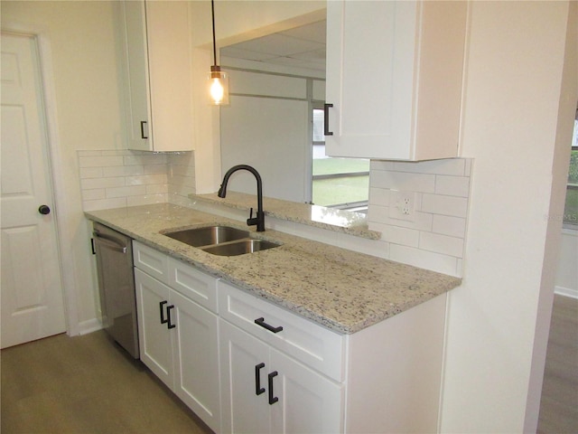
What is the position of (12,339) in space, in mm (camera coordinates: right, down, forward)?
(-1932, 854, 2912)

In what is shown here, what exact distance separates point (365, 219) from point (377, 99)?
88 cm

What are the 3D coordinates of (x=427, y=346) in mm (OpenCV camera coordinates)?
(550, 514, 1656)

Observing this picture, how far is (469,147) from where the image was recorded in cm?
159

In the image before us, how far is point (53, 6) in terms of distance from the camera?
8.93ft

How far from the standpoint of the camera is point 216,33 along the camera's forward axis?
2.61 metres

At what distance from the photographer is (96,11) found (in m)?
2.90

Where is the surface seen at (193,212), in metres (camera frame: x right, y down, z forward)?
(-0.70, -0.04, 3.06)

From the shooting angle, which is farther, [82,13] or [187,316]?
[82,13]

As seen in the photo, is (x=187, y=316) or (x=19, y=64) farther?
(x=19, y=64)

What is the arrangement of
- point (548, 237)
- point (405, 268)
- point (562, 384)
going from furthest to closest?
point (562, 384) → point (405, 268) → point (548, 237)

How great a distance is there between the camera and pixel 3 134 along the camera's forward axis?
2691mm

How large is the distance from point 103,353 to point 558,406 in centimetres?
281

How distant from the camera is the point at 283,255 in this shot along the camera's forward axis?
1965mm

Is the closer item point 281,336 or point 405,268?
point 281,336

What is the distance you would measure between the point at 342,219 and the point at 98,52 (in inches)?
84.1

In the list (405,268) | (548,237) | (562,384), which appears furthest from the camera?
(562,384)

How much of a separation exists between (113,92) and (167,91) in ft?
1.75

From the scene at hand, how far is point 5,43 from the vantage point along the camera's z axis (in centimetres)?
262

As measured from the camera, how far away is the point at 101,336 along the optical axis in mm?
3088

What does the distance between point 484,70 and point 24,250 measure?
297 centimetres

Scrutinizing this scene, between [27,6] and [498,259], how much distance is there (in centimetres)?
304

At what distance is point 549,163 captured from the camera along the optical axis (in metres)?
1.40
